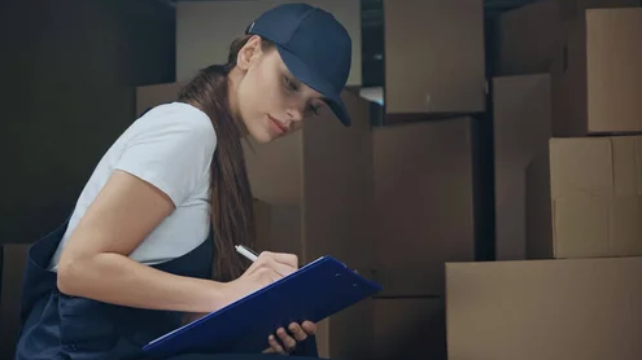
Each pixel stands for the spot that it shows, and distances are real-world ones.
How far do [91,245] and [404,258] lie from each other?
110 centimetres

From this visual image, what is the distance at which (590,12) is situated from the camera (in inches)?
58.1

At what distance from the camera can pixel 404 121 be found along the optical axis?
1961 mm

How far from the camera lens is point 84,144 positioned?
1.80 metres

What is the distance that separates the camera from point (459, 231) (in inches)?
74.9

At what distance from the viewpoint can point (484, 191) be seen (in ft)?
6.66

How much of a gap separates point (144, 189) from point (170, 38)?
1260 millimetres

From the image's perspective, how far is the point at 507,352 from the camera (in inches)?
56.0

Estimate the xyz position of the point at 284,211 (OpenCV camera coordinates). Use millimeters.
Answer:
(-66, 58, 1579)

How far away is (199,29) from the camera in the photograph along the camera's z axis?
1.95 m

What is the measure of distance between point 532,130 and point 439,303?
1.42ft

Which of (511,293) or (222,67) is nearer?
(222,67)

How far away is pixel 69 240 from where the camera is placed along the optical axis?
95 centimetres

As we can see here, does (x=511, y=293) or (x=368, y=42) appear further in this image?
(x=368, y=42)

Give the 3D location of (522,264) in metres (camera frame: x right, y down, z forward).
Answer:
(0.33, 0.14, 1.43)

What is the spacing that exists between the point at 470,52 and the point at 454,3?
0.38 ft

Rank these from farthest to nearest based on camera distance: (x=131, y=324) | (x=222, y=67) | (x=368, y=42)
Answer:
(x=368, y=42), (x=222, y=67), (x=131, y=324)

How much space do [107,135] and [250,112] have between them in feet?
2.63

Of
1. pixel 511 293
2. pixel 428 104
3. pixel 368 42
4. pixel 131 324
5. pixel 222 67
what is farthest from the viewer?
pixel 368 42

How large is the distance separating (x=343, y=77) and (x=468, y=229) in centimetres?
82

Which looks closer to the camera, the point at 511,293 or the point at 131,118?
the point at 511,293

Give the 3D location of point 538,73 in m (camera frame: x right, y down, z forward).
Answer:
(0.49, -0.24, 1.95)

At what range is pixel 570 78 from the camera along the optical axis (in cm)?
162
